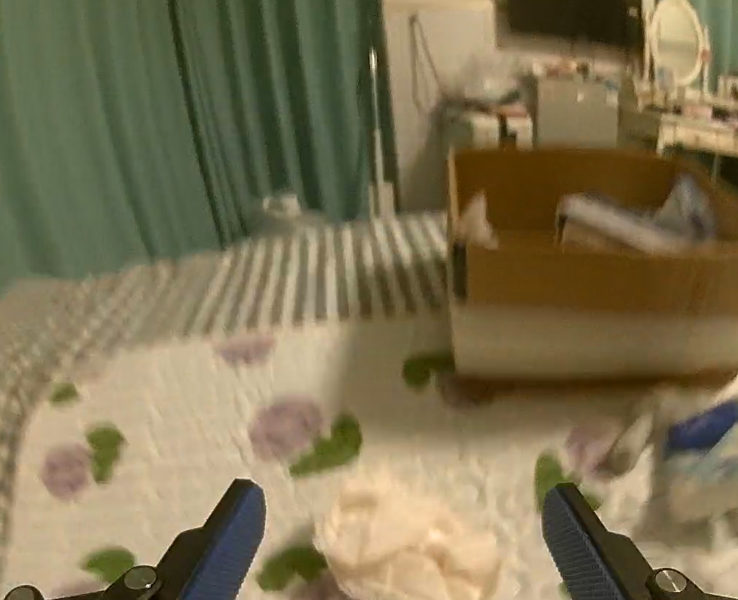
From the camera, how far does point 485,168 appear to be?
0.354 metres

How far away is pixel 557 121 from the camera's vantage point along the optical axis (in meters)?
1.566

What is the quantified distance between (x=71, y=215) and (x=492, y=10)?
1.798 m

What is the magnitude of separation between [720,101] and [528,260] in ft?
7.596

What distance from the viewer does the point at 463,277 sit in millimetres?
222

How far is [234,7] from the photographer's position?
1615 mm

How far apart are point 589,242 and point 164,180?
5.100 feet

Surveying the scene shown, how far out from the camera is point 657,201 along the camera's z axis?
34.1cm

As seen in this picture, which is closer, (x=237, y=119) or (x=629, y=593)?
(x=629, y=593)

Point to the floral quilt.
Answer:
(170,435)

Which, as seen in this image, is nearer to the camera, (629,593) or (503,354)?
(629,593)

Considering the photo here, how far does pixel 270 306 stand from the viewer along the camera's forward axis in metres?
0.343

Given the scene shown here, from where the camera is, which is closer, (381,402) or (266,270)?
(381,402)

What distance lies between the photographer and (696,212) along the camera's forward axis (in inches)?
9.60

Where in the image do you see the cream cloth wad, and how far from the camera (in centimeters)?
(409, 555), 15.3 centimeters

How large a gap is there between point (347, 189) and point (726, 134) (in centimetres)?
182.5

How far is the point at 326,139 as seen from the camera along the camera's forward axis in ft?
6.421

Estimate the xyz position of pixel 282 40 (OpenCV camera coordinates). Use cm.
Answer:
(-39.1, -116.0, 173.5)

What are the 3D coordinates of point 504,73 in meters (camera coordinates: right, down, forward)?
(0.535, -0.961, 1.648)
